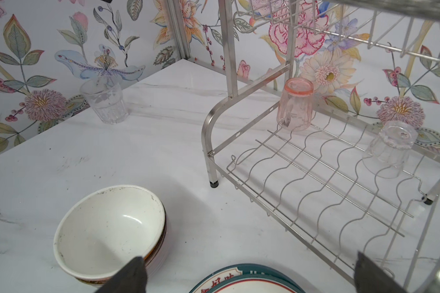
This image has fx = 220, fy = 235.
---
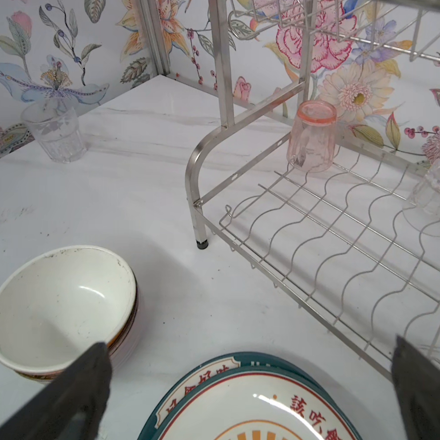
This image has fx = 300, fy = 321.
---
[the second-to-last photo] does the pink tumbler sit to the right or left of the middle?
right
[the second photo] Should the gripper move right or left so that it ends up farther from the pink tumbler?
left
